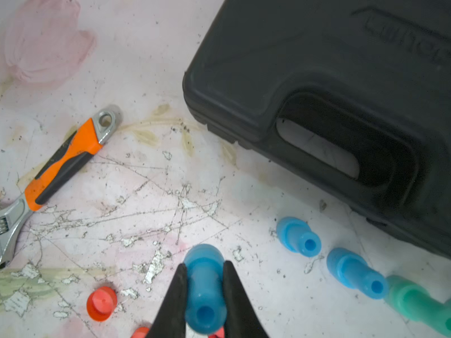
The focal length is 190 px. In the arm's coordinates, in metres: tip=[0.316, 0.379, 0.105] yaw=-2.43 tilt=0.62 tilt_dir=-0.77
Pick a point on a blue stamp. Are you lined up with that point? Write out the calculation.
Blue stamp: at (204, 292)
Spot straight below the gripper: (203, 273)
Error right in the picture ≈ 0.002 m
Error up in the picture ≈ -0.001 m
Picture right, in the arm's axes = (cos(yaw), sin(yaw)) = (cos(-2.43), sin(-2.43)) = (-0.757, -0.653)
Picture up, in the arm's axes = (-sin(yaw), cos(yaw)) = (0.653, -0.757)
Move = error right · picture right + error up · picture up = 0.002 · (-0.757, -0.653) + (-0.001) · (0.653, -0.757) = (-0.002, -0.001) m
New position = tip + move = (0.316, 0.379) + (-0.002, -0.001) = (0.314, 0.378) m
Length of the move = √((-0.002)² + (-0.001)²) = 0.002 m
Lined up (within 0.02 m)? 0.002 < 0.02, so yes
